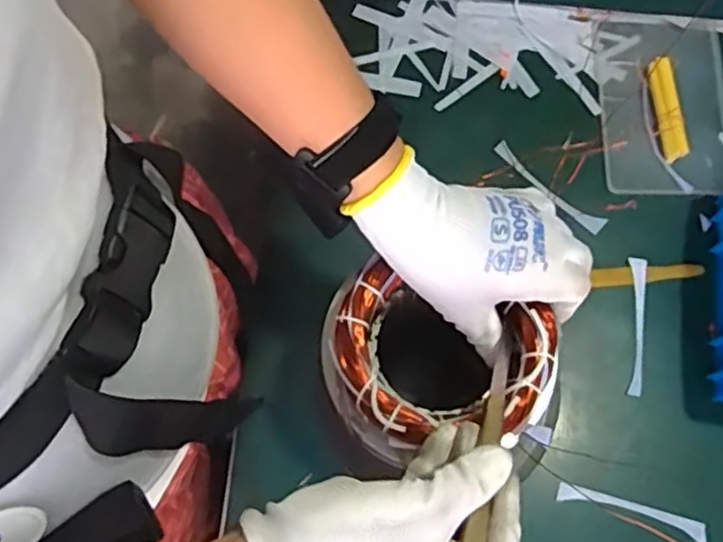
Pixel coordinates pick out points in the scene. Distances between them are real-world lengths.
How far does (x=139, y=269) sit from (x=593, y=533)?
0.419 m

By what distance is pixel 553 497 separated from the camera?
55.3cm

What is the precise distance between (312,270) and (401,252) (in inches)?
9.14

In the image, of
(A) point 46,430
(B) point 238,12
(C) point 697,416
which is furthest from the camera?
(C) point 697,416

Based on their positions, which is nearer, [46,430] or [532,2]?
[46,430]

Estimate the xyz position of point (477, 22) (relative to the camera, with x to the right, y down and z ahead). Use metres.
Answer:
(0.114, -0.243, 0.686)

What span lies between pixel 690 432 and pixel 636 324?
100 millimetres

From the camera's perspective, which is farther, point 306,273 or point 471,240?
point 306,273

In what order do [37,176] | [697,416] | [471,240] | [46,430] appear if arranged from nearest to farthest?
[37,176] → [46,430] → [471,240] → [697,416]

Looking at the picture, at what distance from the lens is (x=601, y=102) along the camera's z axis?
2.165 ft

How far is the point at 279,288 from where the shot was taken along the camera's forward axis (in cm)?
61.5

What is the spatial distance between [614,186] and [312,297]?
29.1 cm

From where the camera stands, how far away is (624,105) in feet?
2.154

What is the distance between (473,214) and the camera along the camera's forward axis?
399mm

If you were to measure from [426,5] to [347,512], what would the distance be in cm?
52.7

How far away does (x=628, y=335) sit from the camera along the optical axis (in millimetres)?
593

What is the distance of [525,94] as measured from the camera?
66.4 centimetres

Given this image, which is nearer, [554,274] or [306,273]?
[554,274]

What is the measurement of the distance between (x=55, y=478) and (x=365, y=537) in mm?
140

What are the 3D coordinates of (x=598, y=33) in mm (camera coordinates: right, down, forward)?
(233, -233, 679)

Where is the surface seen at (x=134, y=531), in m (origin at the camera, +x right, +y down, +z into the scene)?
(-0.109, 0.126, 0.343)

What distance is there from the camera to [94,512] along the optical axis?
34.4 centimetres

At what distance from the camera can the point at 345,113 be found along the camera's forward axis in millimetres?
371
